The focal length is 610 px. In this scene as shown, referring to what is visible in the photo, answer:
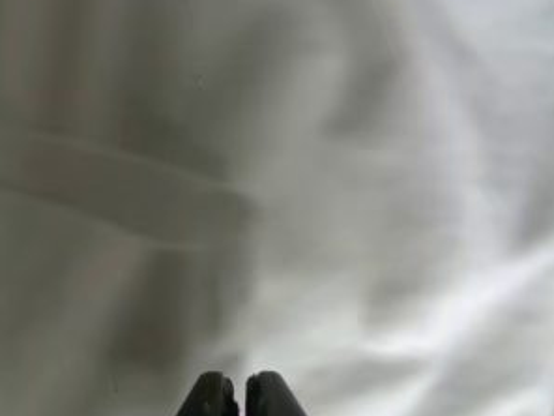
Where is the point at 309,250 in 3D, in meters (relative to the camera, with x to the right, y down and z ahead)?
(0.007, 0.009, 0.133)

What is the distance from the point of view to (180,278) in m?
0.125

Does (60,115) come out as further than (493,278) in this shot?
No

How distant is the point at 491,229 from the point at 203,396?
89 millimetres

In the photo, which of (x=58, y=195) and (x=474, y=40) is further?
(x=474, y=40)

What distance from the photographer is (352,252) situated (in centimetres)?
13.6

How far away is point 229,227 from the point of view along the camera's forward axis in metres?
0.127

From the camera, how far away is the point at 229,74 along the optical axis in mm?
124

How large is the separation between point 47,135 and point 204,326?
0.050 metres

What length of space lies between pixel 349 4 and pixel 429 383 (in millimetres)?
88

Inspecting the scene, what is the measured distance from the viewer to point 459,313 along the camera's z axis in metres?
0.146

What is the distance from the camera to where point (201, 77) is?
0.122 meters

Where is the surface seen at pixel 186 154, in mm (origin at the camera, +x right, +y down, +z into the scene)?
(-19, -11, 123)

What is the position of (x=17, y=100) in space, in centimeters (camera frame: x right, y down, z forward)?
(-5.0, -2.1, 11.3)

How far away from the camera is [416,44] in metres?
0.135

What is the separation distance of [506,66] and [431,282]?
0.052 meters

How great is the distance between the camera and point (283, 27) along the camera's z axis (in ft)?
0.412

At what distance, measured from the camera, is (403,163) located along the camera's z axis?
0.449ft

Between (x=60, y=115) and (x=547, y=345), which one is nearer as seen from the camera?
(x=60, y=115)

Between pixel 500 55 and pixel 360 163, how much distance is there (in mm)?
42
